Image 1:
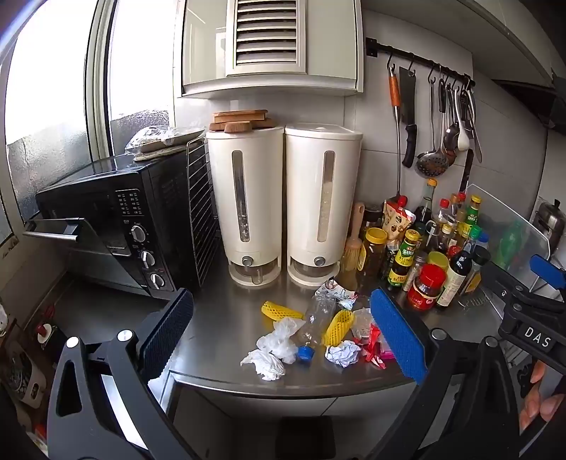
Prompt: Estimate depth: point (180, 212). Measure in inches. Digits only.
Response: 18.7

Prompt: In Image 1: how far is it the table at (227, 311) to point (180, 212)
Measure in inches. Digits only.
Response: 10.4

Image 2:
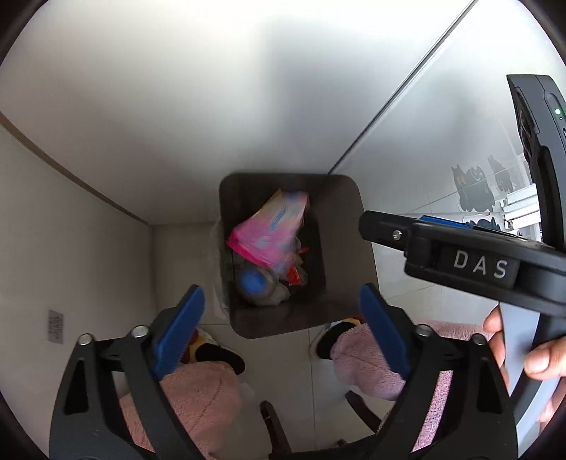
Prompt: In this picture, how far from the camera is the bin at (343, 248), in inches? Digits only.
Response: 13.2

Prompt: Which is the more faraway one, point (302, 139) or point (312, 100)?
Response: point (302, 139)

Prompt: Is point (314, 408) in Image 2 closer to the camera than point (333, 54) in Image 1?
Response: no

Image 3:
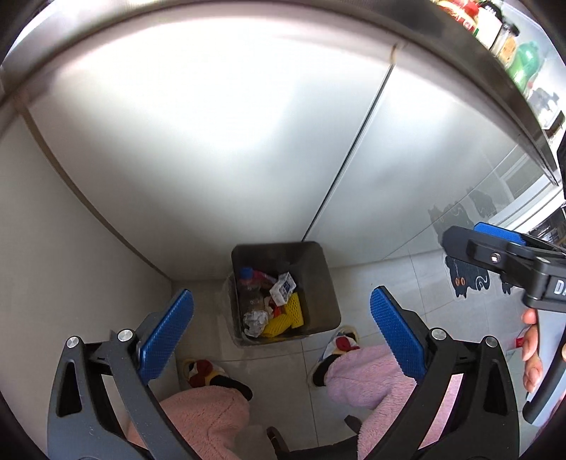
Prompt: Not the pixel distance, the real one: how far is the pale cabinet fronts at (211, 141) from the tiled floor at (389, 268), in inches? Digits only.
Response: 34.2

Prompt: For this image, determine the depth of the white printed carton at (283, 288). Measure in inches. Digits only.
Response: 21.0

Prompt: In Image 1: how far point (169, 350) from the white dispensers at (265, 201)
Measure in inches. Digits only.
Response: 15.8

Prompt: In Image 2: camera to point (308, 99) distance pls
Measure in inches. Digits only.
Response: 6.0

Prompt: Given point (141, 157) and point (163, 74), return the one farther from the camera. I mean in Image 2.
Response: point (141, 157)

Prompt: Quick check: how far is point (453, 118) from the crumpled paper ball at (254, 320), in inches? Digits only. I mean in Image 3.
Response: 20.5

